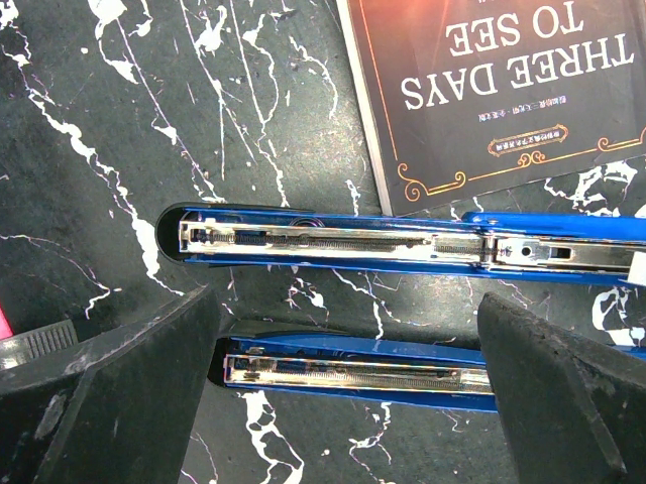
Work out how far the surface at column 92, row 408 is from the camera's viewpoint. Approximately 3.2 inches.
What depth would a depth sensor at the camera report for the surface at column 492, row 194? Maybe 8.2 inches.
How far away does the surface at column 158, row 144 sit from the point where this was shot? That's 8.2 inches.
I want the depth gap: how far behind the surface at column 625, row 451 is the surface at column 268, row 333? Something like 5.8 inches.
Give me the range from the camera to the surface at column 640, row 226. The depth is 7.5 inches.
